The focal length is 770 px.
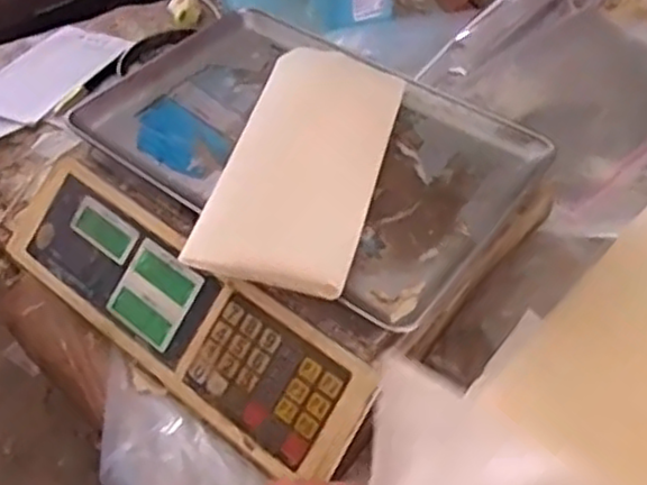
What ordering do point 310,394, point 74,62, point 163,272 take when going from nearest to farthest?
point 310,394, point 163,272, point 74,62

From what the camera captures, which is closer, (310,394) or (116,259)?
(310,394)

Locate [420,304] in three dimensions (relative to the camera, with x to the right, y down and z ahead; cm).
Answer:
(6.3, 4.0, 51.6)

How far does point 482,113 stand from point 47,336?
411 mm

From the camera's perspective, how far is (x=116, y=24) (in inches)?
36.62

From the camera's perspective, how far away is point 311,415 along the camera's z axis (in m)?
0.526

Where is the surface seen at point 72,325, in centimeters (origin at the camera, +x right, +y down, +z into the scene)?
(-20.5, 6.7, 63.1)

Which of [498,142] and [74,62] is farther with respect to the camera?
[74,62]

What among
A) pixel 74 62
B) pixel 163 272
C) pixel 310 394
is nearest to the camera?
pixel 310 394

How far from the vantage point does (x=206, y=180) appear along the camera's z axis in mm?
591

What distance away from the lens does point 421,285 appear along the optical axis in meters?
0.530

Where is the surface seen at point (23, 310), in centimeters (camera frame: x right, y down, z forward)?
(-26.3, 5.9, 67.4)

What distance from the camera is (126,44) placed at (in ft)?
2.895

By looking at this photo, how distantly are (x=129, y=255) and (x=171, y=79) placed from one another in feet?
0.554

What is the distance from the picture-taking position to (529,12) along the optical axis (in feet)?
2.856

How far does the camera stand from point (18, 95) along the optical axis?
825 millimetres

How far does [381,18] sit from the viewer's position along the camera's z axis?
0.825 m

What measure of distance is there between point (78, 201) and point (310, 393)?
10.03 inches

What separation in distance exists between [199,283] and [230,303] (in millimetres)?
33

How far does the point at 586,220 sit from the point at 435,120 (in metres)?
0.163

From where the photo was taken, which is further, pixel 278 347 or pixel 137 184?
pixel 137 184

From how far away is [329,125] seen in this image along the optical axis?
2.011 feet

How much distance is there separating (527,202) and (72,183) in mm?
372
